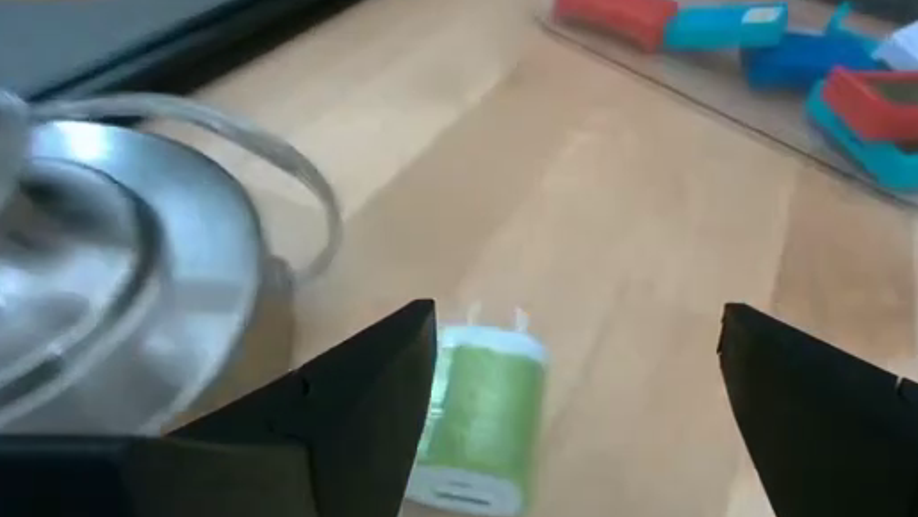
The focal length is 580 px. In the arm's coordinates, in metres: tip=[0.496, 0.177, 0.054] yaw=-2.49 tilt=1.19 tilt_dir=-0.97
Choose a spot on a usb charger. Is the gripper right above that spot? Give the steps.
Usb charger: at (478, 416)
Spot straight below the gripper: (548, 419)
Error right in the image ≈ -0.016 m
Error up in the image ≈ -0.003 m
Image right, in the arm's axes = (cos(yaw), sin(yaw)) = (cos(-2.49), sin(-2.49)) = (-0.795, -0.606)
Image up, in the arm's axes = (-sin(yaw), cos(yaw)) = (0.606, -0.795)
Move = error right × image right + error up × image up = -0.016 × (-0.795, -0.606) + (-0.003) × (0.606, -0.795) = (0.011, 0.012) m
New position = tip + move = (0.496, 0.177) + (0.011, 0.012) = (0.507, 0.189) m
Length of the move = √(0.011² + 0.012²) = 0.016 m
Lined up (within 0.02 m)? 0.016 < 0.02, so yes
